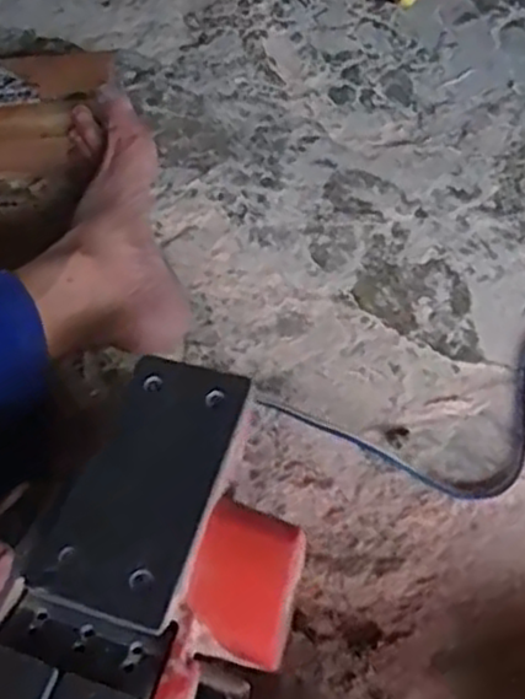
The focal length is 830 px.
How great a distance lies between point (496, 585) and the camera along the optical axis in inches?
23.73

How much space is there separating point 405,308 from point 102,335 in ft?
0.816

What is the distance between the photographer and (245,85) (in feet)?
2.771

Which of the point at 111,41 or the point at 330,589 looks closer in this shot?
the point at 330,589

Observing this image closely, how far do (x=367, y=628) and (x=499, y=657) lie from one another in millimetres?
81

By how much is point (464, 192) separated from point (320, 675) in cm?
42.1

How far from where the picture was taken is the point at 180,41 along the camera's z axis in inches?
35.32

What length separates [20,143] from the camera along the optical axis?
0.732 meters

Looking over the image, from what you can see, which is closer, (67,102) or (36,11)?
(67,102)

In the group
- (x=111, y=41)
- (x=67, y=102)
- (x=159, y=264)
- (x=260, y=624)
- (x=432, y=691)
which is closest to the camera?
(x=260, y=624)

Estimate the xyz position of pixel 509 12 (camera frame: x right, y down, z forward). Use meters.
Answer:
(0.280, -0.381, 0.920)

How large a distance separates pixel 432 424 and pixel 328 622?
0.160m

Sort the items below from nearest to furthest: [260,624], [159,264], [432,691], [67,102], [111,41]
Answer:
[260,624]
[432,691]
[159,264]
[67,102]
[111,41]

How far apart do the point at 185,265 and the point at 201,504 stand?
29.2 cm

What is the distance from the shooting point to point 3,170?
2.458 ft

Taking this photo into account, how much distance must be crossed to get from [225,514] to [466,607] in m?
0.203

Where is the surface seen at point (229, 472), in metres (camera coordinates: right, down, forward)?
(-0.021, 0.065, 0.496)

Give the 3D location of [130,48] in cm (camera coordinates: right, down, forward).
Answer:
(-14.7, -33.9, 88.7)

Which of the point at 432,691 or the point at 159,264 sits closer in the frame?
the point at 432,691

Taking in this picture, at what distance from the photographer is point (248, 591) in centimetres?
46.3

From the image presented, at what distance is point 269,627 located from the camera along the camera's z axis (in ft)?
1.507

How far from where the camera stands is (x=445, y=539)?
61.4cm

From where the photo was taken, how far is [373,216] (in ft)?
2.473
